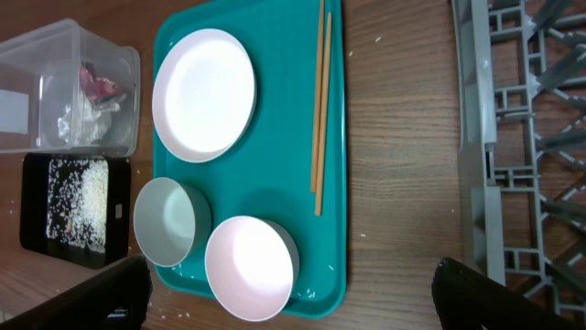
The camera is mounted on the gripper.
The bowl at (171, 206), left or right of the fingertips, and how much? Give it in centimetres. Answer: left by 18.3 centimetres
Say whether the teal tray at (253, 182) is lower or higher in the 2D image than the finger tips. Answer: higher
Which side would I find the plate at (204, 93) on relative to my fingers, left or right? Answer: left
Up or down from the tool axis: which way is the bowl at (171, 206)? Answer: down
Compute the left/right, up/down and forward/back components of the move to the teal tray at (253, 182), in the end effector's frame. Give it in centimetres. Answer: left by 5.1 centimetres, down by 11.6 centimetres and forward by 27.6 centimetres
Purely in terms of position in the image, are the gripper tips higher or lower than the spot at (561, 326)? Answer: higher
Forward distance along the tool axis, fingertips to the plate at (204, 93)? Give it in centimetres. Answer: approximately 36.1 centimetres
